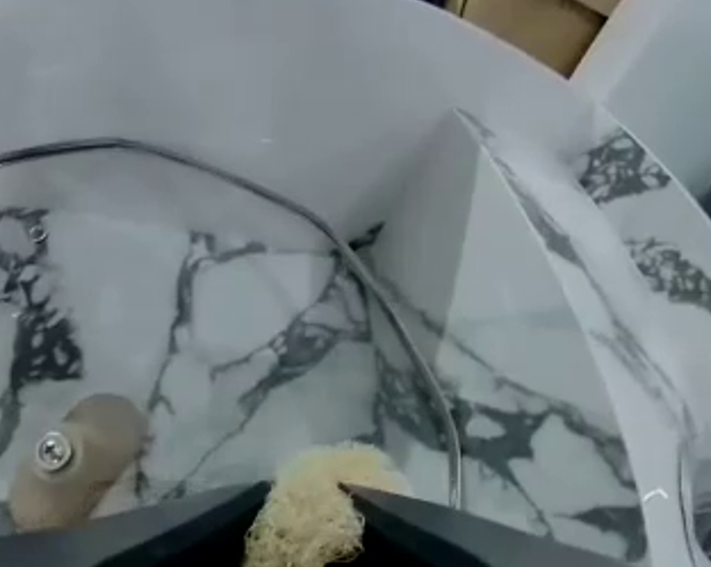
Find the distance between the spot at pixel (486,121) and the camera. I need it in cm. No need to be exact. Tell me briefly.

The range from the camera to the spot at pixel (486,121) is 18 cm.

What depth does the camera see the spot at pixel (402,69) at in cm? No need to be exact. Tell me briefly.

The estimated depth of the spot at pixel (402,69) from the camera is 16 cm.

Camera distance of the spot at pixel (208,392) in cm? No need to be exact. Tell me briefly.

Measured from the camera, the spot at pixel (208,392) is 16 cm away.

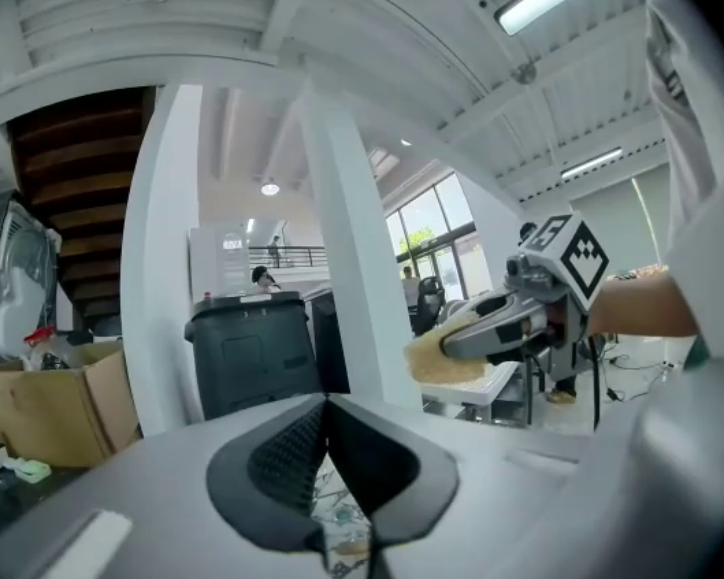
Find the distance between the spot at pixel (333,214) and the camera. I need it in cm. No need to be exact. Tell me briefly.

The range from the camera to the spot at pixel (333,214) is 89 cm.

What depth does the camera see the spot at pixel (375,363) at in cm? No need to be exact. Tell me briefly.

The estimated depth of the spot at pixel (375,363) from the camera is 75 cm.

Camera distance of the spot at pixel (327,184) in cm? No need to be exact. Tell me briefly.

Measured from the camera, the spot at pixel (327,184) is 90 cm away.

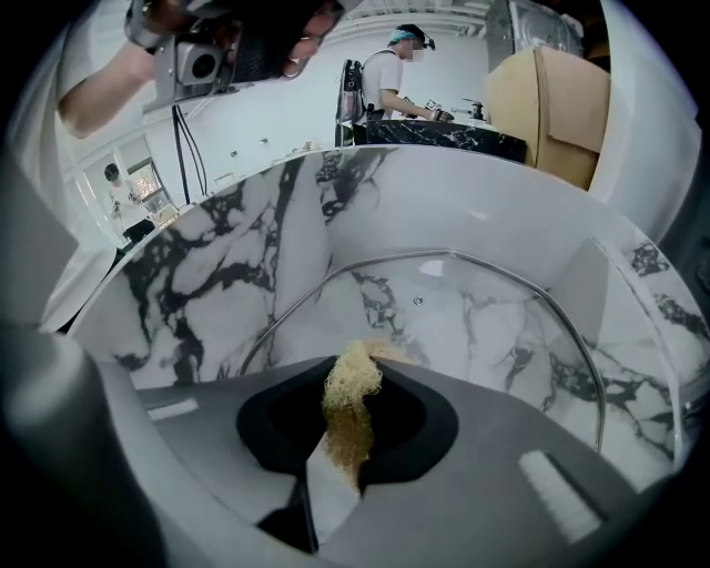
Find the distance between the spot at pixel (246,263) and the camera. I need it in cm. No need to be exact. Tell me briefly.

The range from the camera to the spot at pixel (246,263) is 10 cm.

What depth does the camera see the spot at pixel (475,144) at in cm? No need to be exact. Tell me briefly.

The estimated depth of the spot at pixel (475,144) from the camera is 36 cm.

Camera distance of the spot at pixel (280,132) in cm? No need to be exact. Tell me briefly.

Measured from the camera, the spot at pixel (280,132) is 243 cm away.

